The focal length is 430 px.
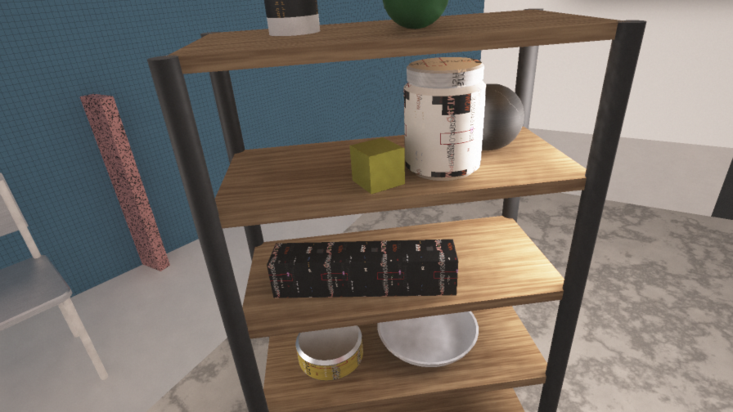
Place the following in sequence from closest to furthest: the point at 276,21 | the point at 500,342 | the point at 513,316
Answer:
the point at 276,21 < the point at 500,342 < the point at 513,316

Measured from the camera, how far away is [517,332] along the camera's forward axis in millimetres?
582

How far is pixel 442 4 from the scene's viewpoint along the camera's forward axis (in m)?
0.346

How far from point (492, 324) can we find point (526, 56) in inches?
13.93

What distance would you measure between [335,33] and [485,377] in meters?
0.426

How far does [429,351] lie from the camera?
21.88 inches

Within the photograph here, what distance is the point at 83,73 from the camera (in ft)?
6.808

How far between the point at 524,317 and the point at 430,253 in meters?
0.454

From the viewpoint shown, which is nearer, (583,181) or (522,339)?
(583,181)

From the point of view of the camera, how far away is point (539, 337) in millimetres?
761

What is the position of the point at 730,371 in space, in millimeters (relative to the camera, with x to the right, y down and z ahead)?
(576, 262, 675)

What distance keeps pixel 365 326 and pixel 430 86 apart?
37.1 cm

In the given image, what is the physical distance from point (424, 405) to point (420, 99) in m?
0.476

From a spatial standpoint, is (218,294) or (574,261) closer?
(218,294)

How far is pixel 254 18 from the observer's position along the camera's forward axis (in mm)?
2638

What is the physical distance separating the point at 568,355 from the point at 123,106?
7.923 feet

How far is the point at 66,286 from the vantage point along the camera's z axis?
64.75 inches

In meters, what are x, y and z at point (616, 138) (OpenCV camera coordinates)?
(0.214, -0.058, 0.366)

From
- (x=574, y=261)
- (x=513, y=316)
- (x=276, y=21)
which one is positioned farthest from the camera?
(x=513, y=316)

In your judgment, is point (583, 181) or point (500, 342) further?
point (500, 342)

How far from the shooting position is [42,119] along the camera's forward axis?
201.0 centimetres

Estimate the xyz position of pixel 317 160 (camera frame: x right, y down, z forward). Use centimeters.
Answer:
(-5.4, -5.0, 46.9)

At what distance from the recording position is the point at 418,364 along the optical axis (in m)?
0.510
